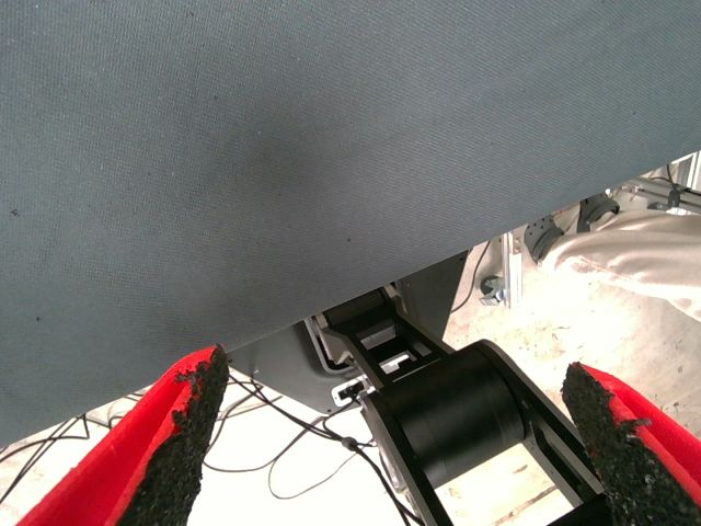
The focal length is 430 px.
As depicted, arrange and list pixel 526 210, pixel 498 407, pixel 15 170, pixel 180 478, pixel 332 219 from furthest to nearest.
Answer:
pixel 498 407 > pixel 526 210 > pixel 332 219 > pixel 15 170 > pixel 180 478

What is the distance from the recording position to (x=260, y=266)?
159mm

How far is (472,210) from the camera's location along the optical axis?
0.588 feet

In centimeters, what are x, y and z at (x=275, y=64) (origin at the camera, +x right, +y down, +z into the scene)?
(-2.6, -6.4, 13.3)

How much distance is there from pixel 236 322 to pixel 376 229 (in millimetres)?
65

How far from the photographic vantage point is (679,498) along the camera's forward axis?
0.06 m

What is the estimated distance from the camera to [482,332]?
1365mm

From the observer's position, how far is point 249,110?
0.446 ft

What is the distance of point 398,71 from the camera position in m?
0.15

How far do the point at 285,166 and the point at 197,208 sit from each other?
0.108ft

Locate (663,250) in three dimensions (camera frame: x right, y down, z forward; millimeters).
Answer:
(748, -41, 1033)

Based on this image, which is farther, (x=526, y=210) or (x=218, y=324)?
(x=526, y=210)

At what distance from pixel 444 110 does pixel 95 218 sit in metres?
0.12

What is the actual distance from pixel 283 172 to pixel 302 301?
5.2 centimetres

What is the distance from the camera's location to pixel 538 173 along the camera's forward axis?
0.598 feet

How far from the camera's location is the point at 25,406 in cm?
15.1

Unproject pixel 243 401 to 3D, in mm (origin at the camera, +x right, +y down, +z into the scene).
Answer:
(-316, 372, 1178)

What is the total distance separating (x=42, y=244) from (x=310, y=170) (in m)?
0.09

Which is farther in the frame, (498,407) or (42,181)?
(498,407)

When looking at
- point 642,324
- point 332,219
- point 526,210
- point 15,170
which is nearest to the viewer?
point 15,170

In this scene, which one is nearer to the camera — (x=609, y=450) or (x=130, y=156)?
(x=609, y=450)

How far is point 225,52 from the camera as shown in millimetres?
127

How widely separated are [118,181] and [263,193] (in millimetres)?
45
